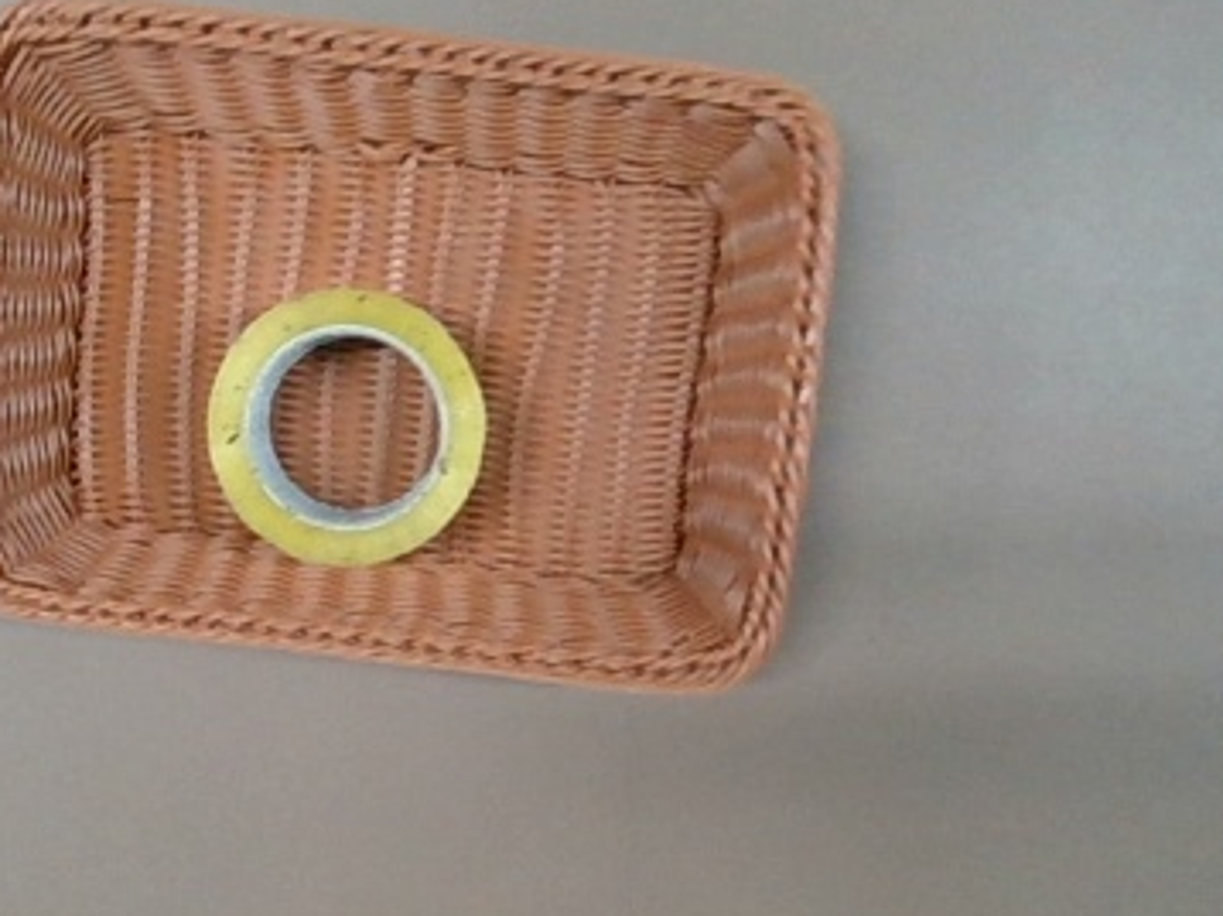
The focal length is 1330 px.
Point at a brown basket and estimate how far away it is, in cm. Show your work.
Pixel: (609, 220)
Edges: (342, 651), (414, 36)
Size in the image = sqrt((414 - 342)^2 + (651 - 36)^2) = 619 px
Actual size: about 24.3 cm
Distance = focal length * actual size / size in the image = 1330 * 24.3 / 619 = 52.2 cm
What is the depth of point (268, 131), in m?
0.56
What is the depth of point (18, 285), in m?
0.55
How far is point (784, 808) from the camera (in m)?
0.61
